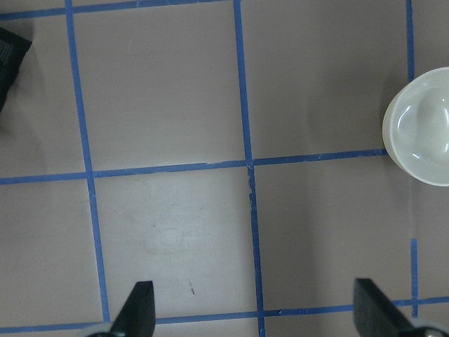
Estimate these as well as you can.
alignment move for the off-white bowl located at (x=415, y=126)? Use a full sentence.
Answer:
In the wrist camera view, aligning the jaws with the off-white bowl located at (x=415, y=126) takes a move of 26.0 cm to the right and 8.4 cm up.
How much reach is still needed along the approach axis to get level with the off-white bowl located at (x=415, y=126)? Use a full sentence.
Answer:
The along-axis distance from the fingertips to the off-white bowl located at (x=415, y=126) works out to 32.5 cm.
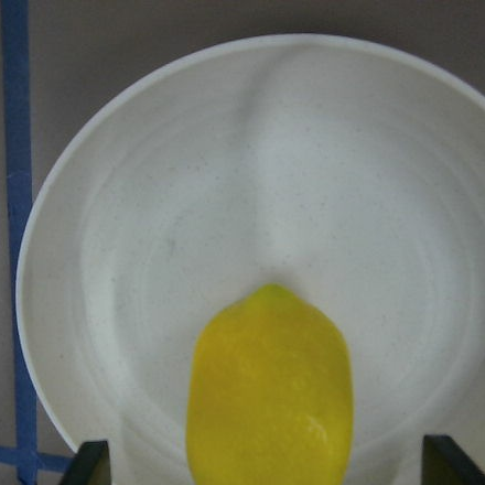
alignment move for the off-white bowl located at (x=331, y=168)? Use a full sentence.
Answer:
In the wrist camera view, aligning the jaws with the off-white bowl located at (x=331, y=168) takes a move of 2.6 cm to the right and 8.9 cm up.
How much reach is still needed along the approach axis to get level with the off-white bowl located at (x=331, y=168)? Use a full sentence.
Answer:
The along-axis distance from the fingertips to the off-white bowl located at (x=331, y=168) works out to 3.5 cm.
